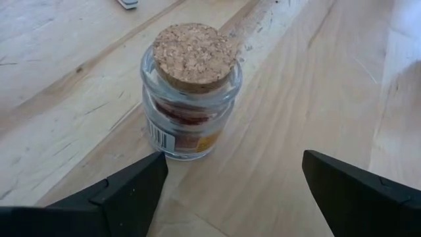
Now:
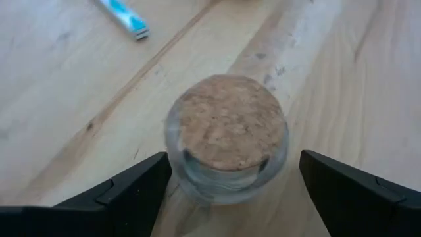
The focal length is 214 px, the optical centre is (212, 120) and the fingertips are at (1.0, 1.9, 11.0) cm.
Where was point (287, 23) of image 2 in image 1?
[256, 15]
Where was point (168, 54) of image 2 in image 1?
[155, 23]
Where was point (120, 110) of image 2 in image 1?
[109, 59]
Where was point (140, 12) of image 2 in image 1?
out of view
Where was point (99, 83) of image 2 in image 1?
[91, 35]
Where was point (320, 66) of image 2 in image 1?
[281, 49]
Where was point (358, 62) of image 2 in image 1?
[310, 49]
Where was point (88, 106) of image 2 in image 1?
[79, 52]
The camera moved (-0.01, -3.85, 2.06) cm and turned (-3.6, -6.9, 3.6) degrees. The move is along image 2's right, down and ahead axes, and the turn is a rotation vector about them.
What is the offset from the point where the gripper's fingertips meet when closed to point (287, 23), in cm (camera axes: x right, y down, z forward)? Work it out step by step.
In image 1: (256, 15)
Lens distortion: small
With the camera's turn undone = (256, 15) rotated by (3.6, 6.9, -3.6) degrees = (278, -10)
Parallax in y = -10 - 23 = -33 px
Pixels from centre = -10 - 120 = -130 px
Depth = (focal length * move down - pixels from centre * move ahead) / parallax = (214 * (-3.85) - (-130) * 2.06) / (-33) = (-823.9 - (-267.8)) / (-33) = -556.1 / (-33) = 16.9 cm
Right of the camera = (x - centre x) * depth / focal length = (287 - 212) * 16.9 / 214 = 5.9 cm
Down from the camera = (y - centre y) * depth / focal length = (23 - 120) * 16.9 / 214 = -7.7 cm
From the fingertips = (right, down, depth) - fingertips = (5.9, -7.7, 16.9) - (1.0, 1.9, 11.0) = (4.9, -9.6, 5.9) cm
If I closed now, would that point be between the fingertips? no
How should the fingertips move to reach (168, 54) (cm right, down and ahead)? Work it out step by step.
In image 1: (155, 23)
Lens distortion: small
With the camera's turn undone = (155, 23) rotated by (3.6, 6.9, -3.6) degrees = (174, 12)
Parallax in y = 12 - 54 = -42 px
Pixels from centre = 12 - 120 = -108 px
Depth = (focal length * move down - pixels from centre * move ahead) / parallax = (214 * (-3.85) - (-108) * 2.06) / (-42) = (-823.9 - (-222.48)) / (-42) = -601.42 / (-42) = 14.3 cm
Right of the camera = (x - centre x) * depth / focal length = (168 - 212) * 14.3 / 214 = -2.9 cm
Down from the camera = (y - centre y) * depth / focal length = (54 - 120) * 14.3 / 214 = -4.4 cm
From the fingertips = (right, down, depth) - fingertips = (-2.9, -4.4, 14.3) - (1.0, 1.9, 11.0) = (-3.9, -6.3, 3.3) cm
If I closed now, would that point be between the fingertips? no
